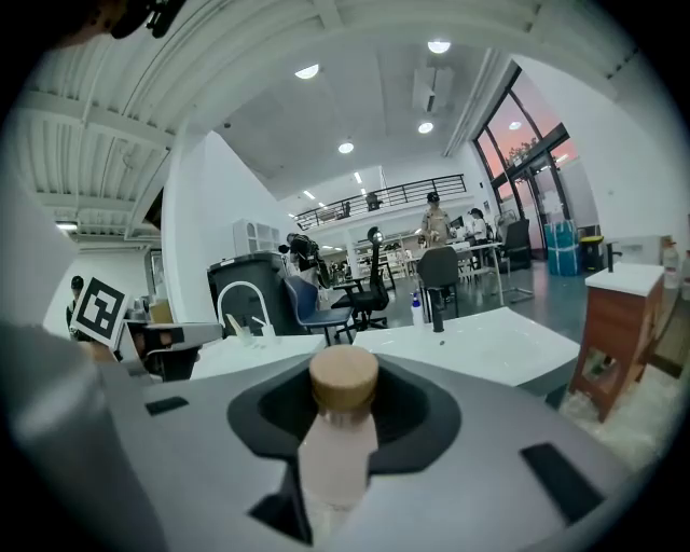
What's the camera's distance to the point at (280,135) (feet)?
about 12.6 feet
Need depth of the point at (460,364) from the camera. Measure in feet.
about 1.2 feet
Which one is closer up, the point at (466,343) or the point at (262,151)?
the point at (466,343)
